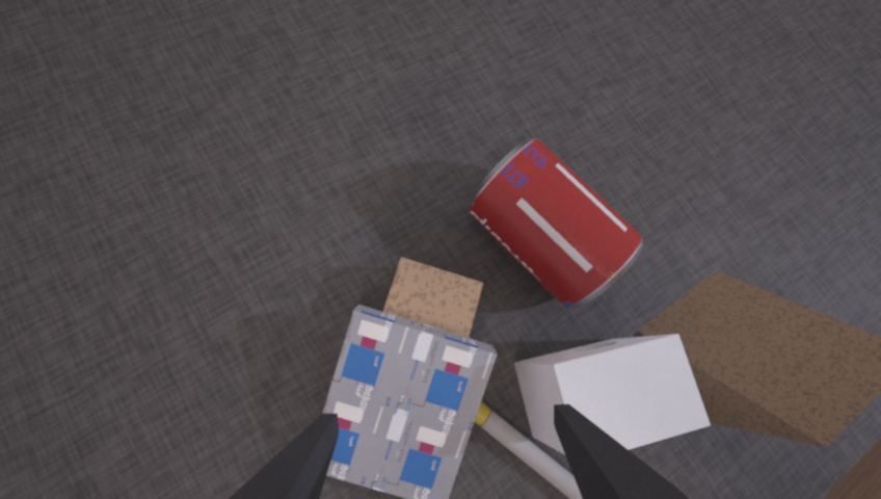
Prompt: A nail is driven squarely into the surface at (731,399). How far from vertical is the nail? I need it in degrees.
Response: 90°

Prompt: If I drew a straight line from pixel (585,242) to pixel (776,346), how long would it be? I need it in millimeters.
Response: 157 mm

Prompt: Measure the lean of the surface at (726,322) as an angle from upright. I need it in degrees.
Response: 42°

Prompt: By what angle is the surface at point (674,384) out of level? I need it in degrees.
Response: 0°

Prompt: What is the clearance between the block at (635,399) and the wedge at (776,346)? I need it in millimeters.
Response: 24 mm

